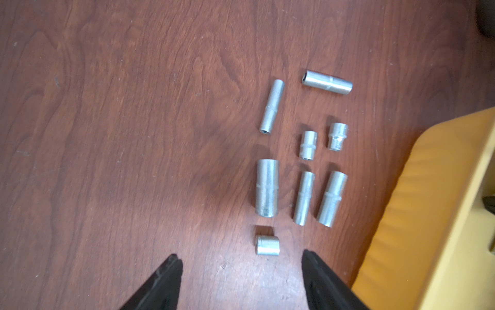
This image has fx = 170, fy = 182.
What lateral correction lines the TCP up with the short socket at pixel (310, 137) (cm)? 6.1 right
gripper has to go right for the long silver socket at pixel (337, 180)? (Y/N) Y
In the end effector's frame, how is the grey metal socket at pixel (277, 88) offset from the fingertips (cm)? 3.1 right, then 6.9 up, then 10.8 forward
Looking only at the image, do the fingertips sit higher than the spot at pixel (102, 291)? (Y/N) Y
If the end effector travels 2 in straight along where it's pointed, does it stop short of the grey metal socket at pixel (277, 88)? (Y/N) Y
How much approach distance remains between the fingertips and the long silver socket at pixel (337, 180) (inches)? 2.8
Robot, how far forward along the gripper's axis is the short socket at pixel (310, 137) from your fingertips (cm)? 8.8
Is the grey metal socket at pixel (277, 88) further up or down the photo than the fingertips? up
